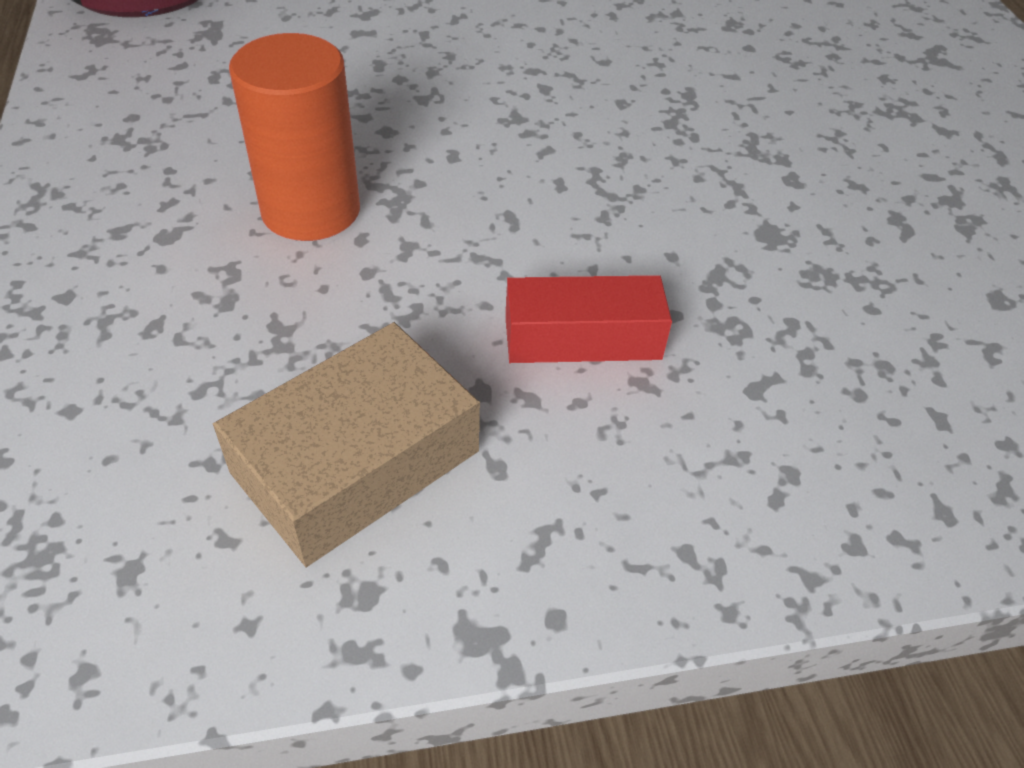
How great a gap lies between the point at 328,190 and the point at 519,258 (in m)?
0.075

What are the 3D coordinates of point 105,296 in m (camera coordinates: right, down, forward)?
(-0.145, -0.031, 0.323)

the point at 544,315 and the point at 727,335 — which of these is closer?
the point at 544,315

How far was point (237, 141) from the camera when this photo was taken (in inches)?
15.13

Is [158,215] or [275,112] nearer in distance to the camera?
[275,112]

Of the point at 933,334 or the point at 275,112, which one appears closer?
the point at 275,112

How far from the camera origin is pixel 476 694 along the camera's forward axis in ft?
0.773

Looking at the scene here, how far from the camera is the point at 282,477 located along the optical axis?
0.245m

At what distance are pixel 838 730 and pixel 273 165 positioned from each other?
0.850 meters

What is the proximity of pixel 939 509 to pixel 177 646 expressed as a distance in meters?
0.226

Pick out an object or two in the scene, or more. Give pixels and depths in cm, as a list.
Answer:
- box [349,440]: 25.4 cm
- cylinder [297,134]: 30.8 cm

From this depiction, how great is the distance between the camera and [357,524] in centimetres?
26.1

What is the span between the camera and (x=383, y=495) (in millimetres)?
261

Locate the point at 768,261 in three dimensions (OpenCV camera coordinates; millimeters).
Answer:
(99, -47, 349)

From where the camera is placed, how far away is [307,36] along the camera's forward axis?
31.8 cm

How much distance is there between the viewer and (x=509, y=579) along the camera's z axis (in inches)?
10.13

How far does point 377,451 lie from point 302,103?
0.414 feet

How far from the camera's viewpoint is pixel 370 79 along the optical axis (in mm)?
419
